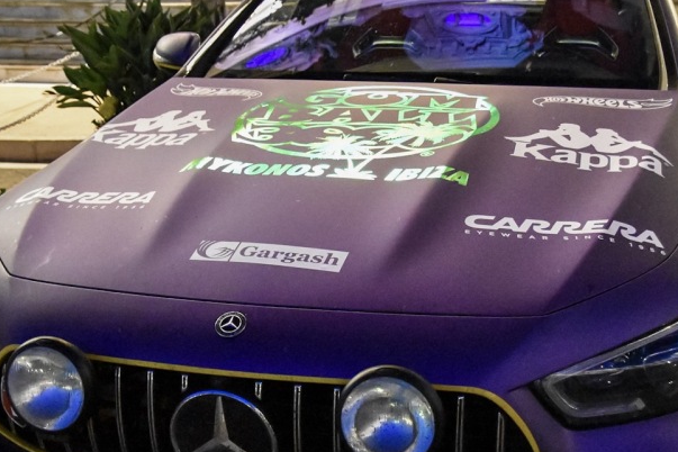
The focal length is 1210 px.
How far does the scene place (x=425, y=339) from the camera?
2.28m

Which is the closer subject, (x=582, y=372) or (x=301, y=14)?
(x=582, y=372)

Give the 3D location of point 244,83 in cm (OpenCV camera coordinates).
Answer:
(-29, -44, 375)

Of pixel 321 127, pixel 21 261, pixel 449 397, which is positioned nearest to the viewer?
pixel 449 397

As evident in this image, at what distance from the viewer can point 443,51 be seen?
383cm

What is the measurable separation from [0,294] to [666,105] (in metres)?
1.88

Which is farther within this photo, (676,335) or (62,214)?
(62,214)

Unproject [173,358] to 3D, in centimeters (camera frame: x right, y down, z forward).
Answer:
(-32, 25, 232)

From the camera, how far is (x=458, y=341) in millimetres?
2276

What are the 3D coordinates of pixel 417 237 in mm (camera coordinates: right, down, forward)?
(169, 26, 2601)

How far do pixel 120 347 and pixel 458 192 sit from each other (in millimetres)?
886

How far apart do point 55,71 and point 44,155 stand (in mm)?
3913

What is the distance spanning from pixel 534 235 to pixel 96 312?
0.93m

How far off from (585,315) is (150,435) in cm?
88

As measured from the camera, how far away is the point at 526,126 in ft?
10.6

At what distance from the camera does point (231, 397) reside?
2.30 m

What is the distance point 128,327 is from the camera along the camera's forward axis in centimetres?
240

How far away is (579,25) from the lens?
383 centimetres

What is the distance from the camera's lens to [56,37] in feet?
40.2

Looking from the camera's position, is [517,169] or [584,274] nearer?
[584,274]

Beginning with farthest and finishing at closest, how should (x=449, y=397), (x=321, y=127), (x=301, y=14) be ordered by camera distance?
(x=301, y=14) → (x=321, y=127) → (x=449, y=397)

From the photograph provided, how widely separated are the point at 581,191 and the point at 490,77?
3.08 feet

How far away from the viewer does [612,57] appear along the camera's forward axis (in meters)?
3.71
